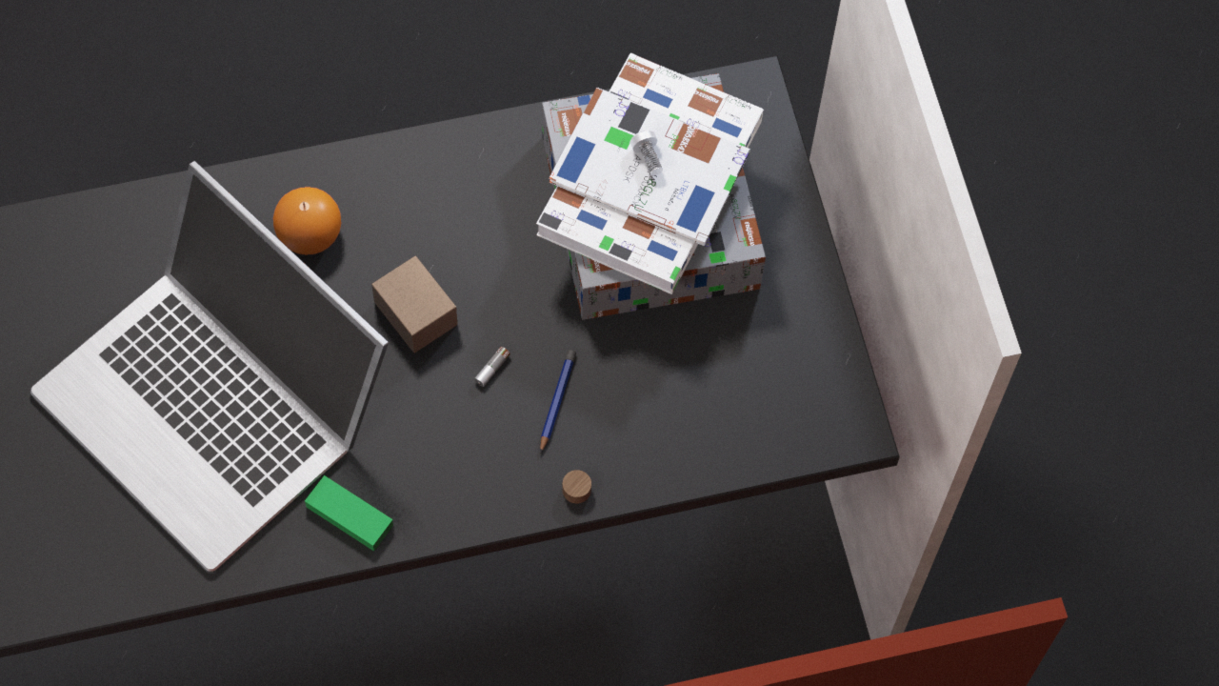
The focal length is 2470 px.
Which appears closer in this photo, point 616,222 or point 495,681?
point 616,222

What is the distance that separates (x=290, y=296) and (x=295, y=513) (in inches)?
9.67

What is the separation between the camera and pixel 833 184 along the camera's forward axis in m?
3.21

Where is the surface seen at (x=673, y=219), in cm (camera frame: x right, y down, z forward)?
(7.3, -13.9, 279.1)

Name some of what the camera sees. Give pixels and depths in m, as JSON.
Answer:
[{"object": "laptop", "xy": [220, 381], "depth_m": 2.817}, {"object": "box", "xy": [414, 304], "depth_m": 2.822}]

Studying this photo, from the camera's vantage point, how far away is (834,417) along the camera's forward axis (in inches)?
111.37

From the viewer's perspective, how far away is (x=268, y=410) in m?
2.81

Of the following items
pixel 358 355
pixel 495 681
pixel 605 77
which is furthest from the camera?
pixel 605 77

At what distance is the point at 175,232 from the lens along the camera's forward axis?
2816mm

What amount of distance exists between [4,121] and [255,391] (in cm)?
128.6

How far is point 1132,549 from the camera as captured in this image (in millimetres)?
3645

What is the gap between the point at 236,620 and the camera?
3.57m

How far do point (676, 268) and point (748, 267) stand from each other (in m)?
0.10

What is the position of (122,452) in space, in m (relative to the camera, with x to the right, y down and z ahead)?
(-0.548, 0.123, 2.780)

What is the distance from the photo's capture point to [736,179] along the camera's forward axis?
285.8 cm

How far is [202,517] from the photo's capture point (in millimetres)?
2750

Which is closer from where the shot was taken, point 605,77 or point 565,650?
point 565,650

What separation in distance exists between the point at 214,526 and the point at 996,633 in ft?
3.02
